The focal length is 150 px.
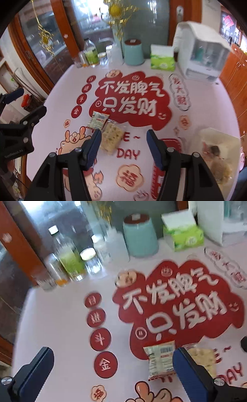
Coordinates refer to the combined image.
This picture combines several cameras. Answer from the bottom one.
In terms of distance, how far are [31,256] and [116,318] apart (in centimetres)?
40.3

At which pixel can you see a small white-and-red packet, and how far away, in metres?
(159, 360), 0.275 metres

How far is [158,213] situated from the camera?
0.53 m

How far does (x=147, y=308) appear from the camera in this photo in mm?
380

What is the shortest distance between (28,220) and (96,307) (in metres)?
0.40

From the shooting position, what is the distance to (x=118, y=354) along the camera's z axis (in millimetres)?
321

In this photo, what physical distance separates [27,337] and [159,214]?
658mm

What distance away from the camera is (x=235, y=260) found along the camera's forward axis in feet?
1.34

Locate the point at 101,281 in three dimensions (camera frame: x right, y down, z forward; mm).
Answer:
(-70, -66, 490)

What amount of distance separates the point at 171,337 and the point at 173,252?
318mm

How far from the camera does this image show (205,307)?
33.8 cm

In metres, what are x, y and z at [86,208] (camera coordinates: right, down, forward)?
(-0.121, -0.322, 0.448)

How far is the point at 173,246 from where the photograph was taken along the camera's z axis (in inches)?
19.29

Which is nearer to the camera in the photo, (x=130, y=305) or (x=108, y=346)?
(x=108, y=346)

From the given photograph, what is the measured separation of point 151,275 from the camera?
0.45 m

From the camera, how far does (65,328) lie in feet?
1.32

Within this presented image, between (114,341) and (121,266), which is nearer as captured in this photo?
(114,341)
